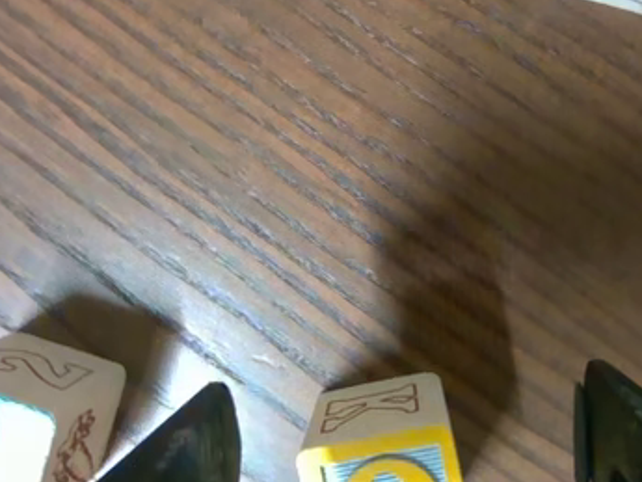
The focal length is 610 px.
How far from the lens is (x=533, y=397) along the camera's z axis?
0.140 m

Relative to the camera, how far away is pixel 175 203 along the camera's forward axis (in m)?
0.146

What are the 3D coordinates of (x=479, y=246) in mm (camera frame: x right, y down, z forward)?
(37, 1, 138)

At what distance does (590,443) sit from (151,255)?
10.3 cm

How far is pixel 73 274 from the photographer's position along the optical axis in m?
0.151

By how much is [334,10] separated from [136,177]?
0.060 metres

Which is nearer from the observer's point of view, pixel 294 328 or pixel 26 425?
pixel 26 425

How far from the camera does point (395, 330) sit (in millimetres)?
142

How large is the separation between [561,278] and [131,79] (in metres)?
0.110

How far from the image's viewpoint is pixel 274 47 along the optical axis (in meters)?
0.139

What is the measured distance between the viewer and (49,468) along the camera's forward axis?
0.125 meters

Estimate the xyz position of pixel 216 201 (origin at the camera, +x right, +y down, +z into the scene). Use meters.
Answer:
(-0.024, -0.009, 0.144)

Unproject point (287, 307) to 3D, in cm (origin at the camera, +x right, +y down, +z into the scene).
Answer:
(-0.7, 1.6, 14.5)

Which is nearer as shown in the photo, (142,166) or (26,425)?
(26,425)

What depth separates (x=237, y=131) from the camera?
0.466 feet

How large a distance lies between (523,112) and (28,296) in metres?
0.124

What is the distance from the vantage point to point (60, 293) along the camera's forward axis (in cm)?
15.1

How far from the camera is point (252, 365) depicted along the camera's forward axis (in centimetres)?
14.7

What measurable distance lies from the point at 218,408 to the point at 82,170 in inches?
3.24

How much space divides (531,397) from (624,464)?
0.068 meters
